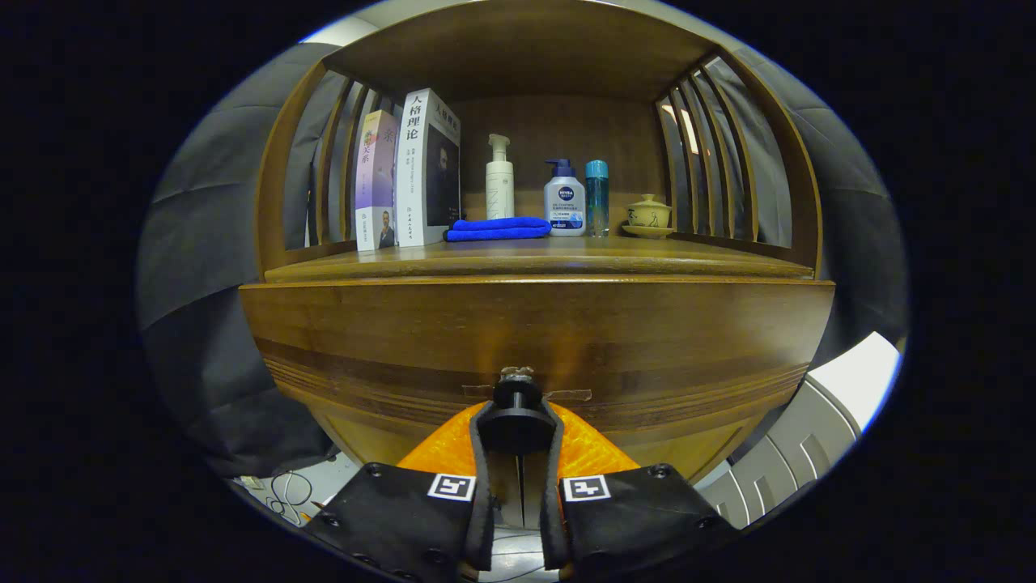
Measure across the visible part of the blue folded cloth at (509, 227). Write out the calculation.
Physical span: about 13.5 cm
Edge pixels: (446, 231), (551, 226)
Apparent span = sqrt((551 - 446)^2 + (231 - 226)^2) = 105 px
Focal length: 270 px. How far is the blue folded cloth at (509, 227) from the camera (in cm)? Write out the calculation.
Distance from the camera = focal length * physical span / apparent span = 270 * 13.5 / 105 = 34.7 cm
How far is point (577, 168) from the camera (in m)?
0.430
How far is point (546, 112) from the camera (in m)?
0.392
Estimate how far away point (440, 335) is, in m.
0.157
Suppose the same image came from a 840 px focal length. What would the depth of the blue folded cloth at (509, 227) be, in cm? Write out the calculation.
Distance from the camera = focal length * physical span / apparent span = 840 * 13.5 / 105 = 108.0 cm
